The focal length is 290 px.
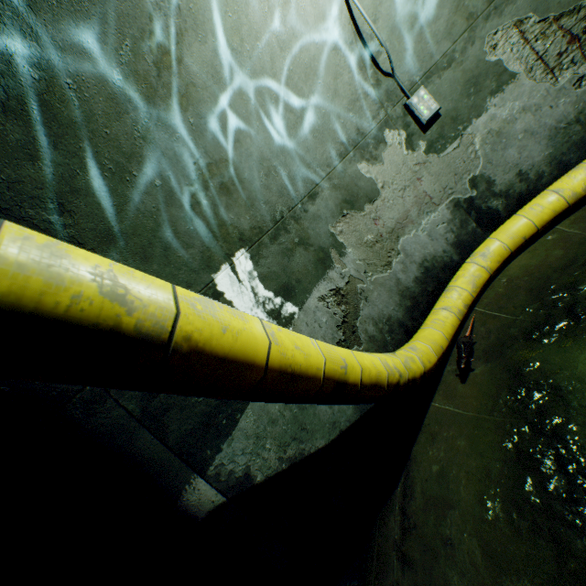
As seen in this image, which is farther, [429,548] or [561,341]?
[561,341]

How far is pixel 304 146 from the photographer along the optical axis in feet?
12.5

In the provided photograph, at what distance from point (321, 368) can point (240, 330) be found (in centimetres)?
65

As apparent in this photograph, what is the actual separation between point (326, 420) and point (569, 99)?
5.30 metres

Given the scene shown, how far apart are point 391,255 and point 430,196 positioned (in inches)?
43.7

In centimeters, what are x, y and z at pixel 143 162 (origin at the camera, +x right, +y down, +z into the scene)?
(-116, -101, 227)

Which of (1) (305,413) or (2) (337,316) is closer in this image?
(1) (305,413)

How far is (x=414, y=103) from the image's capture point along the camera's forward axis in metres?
4.02

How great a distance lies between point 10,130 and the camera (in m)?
1.51

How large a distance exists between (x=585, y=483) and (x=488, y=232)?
345 cm

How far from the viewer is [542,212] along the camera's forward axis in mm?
4086

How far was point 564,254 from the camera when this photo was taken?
3936 millimetres

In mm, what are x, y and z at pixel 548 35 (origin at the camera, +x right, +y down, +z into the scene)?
(3270, -3306, 3758)

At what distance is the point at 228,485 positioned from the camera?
205cm

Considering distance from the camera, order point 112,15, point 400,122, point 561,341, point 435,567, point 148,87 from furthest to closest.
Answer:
point 400,122 > point 561,341 > point 435,567 > point 148,87 > point 112,15

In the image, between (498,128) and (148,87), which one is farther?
(498,128)

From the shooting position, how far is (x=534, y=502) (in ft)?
7.66

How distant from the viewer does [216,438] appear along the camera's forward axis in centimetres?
217

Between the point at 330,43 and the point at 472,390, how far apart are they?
4408mm

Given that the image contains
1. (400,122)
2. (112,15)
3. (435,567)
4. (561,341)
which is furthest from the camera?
(400,122)

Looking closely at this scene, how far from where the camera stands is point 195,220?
109 inches

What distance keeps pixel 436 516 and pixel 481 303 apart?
285cm

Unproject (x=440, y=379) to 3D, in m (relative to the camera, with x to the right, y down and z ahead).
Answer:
(1.88, 1.10, 3.72)
